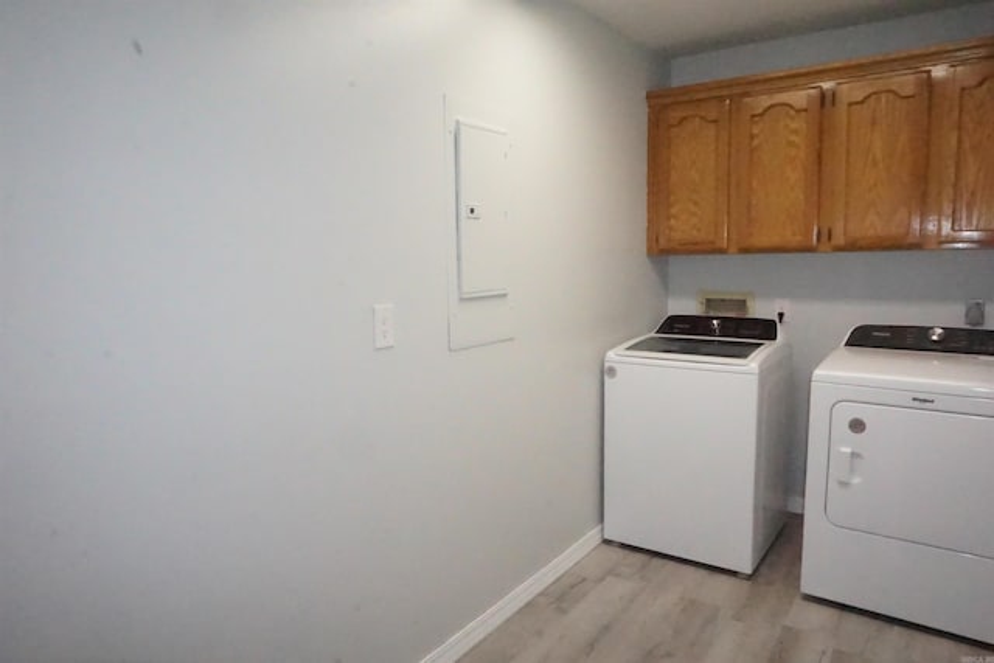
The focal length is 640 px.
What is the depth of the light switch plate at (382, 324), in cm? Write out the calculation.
Edges: (382, 303), (384, 349)
Actual size ≈ 13.0 cm
Apparent size = √((384 − 382)² + (349 − 303)²) = 46 px
Depth = focal length × actual size ÷ apparent size = 640 × 13.0 ÷ 46 = 180.9 cm
